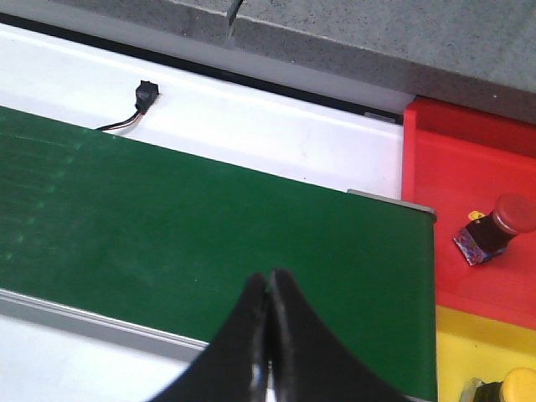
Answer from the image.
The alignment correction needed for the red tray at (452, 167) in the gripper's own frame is 209mm right and 71mm down.
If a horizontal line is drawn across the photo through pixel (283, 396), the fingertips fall above it.
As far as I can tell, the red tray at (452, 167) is 476mm from the camera.
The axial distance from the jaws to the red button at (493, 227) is 236mm.
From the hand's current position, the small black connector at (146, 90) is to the left.
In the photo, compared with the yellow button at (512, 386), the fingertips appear higher.
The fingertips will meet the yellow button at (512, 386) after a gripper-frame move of 158mm right, 145mm down and 114mm forward.
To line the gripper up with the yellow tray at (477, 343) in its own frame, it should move 179mm right and 179mm down.
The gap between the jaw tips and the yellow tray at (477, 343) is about 319mm.
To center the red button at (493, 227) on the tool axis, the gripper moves 196mm right and 88mm down.
